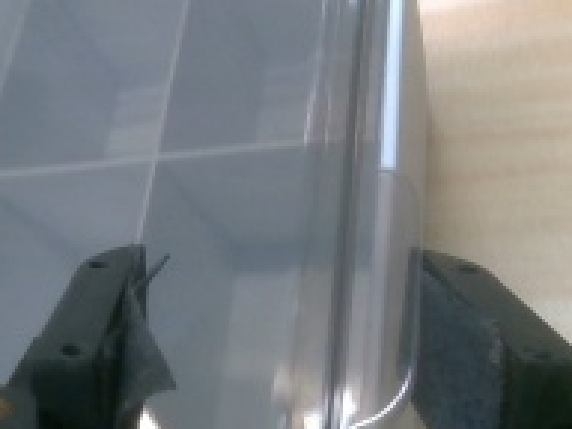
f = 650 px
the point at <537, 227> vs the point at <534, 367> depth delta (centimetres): 11.5
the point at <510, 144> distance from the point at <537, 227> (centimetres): 2.7
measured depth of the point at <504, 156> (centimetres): 19.6
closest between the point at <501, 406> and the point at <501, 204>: point at <501, 406>
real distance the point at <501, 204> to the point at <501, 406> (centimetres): 12.6
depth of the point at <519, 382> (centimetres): 7.1
